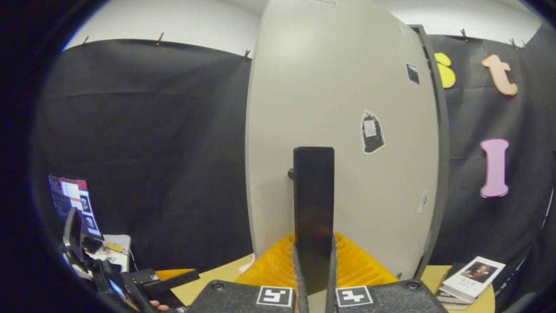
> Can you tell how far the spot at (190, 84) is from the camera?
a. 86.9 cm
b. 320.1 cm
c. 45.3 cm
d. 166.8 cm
a
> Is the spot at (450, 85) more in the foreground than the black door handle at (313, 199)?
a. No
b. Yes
a
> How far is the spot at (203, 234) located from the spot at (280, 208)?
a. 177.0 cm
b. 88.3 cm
b
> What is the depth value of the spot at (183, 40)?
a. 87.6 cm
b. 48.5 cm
a
